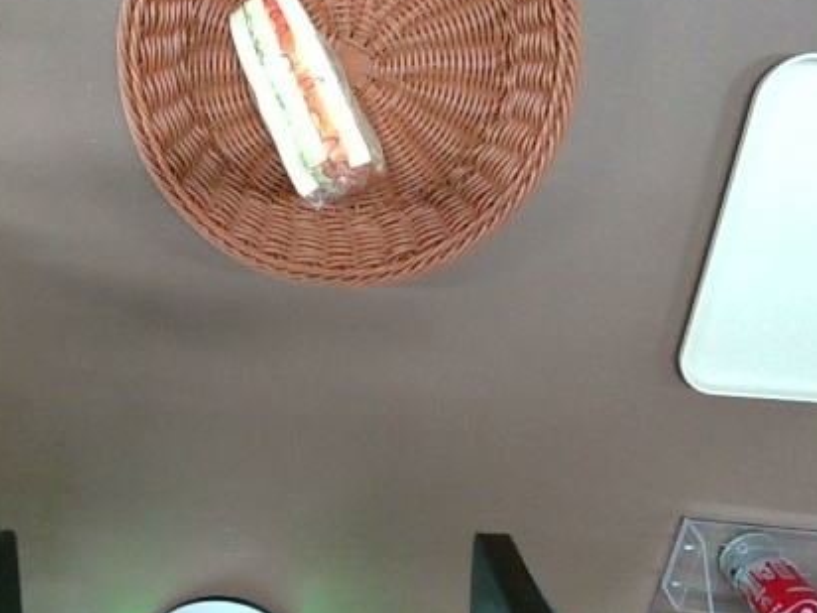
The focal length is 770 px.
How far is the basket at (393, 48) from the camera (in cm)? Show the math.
Real span: about 29.0 cm
Edge pixels: (119, 48), (578, 48)
Span in the image = 578 - 119 = 459 px
Depth = focal length * real span / span in the image = 770 * 29.0 / 459 = 48.6 cm
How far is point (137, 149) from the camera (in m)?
0.565
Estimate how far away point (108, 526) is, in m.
0.693
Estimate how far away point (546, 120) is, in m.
0.501
